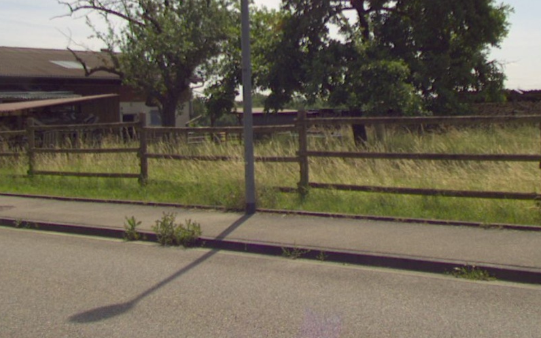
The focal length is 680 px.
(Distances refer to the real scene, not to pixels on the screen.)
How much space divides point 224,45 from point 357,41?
19.6 feet

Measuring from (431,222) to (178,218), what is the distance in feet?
12.4

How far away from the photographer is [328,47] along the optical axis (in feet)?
71.4

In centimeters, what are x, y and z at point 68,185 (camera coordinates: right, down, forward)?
(-434, 33, 1461)

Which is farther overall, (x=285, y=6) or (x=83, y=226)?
(x=285, y=6)

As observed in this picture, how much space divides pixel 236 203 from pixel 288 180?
165 cm

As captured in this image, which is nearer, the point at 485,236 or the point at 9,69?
the point at 485,236

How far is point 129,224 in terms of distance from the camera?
945cm

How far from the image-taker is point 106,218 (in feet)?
35.5

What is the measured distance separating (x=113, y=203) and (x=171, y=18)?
15.1 m

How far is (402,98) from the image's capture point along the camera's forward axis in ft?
55.6

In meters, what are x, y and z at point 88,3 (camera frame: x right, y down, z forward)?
(-7.42, -6.54, 27.20)

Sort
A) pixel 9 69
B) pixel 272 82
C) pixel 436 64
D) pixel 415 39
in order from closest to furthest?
pixel 436 64 < pixel 272 82 < pixel 415 39 < pixel 9 69

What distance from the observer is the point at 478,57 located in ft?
60.2

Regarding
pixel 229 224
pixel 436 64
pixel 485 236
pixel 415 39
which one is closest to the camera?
pixel 485 236

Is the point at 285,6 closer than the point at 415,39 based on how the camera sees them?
Yes

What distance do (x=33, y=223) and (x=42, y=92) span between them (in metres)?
27.8

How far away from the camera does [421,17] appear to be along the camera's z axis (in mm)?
21411

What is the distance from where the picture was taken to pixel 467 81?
71.0 feet

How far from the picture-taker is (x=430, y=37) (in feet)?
62.2

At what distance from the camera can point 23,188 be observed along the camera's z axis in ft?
48.5

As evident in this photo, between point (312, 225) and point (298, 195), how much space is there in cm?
186

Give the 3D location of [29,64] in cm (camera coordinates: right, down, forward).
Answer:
(-1420, -604, 3953)
